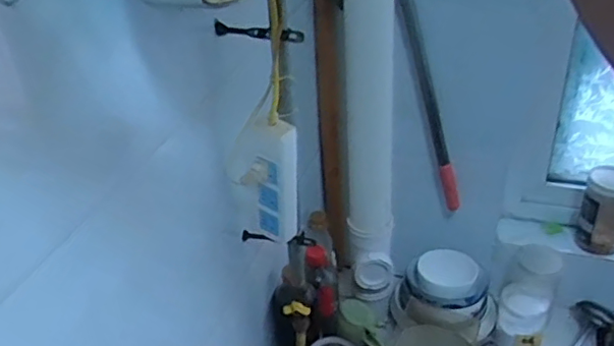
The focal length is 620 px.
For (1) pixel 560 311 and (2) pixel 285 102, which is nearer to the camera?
(2) pixel 285 102

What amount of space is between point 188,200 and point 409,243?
0.566m

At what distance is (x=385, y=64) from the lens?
103.1 cm

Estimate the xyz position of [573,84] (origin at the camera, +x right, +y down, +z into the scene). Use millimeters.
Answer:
(478, -158, 1107)

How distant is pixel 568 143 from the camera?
3.781 feet

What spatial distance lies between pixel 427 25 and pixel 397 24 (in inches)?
2.55

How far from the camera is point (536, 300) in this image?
3.586 ft

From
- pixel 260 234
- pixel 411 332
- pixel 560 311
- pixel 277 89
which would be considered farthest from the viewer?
pixel 560 311

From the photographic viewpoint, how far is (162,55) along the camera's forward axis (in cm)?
66.9

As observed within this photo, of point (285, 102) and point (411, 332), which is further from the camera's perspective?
point (411, 332)

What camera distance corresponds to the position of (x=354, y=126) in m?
1.112

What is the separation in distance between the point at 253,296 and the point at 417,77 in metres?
0.462

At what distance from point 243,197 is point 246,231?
7.2 centimetres

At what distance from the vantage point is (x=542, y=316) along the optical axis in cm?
107.4

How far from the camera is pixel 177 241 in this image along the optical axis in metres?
0.832

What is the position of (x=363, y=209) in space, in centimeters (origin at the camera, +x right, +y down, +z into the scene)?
(10.5, 6.8, 116.3)

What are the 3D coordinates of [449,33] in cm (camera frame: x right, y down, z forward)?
(23.6, -23.2, 102.6)

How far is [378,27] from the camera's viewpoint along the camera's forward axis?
96.4 cm

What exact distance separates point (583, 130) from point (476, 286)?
35.4 cm

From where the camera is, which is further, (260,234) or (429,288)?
(429,288)

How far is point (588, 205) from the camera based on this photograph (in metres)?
1.099

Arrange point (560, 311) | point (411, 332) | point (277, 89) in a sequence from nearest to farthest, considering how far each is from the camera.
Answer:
point (277, 89) → point (411, 332) → point (560, 311)

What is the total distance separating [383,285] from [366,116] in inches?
12.14
